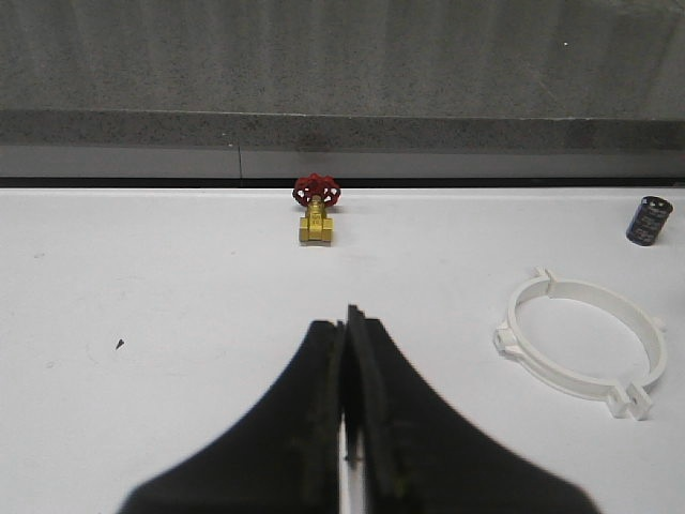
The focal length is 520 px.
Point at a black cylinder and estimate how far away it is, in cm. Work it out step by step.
Position in the image: (653, 213)
Edge pixels: (638, 243), (660, 198)
Size in the image = sqrt((660 - 638)^2 + (243 - 198)^2) = 50 px
Real size ≈ 5.1 cm
Distance = focal length * real size / size in the image = 520 * 5.1 / 50 = 53.0 cm
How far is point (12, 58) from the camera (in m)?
0.609
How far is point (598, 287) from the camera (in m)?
0.491
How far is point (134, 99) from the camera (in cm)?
57.2
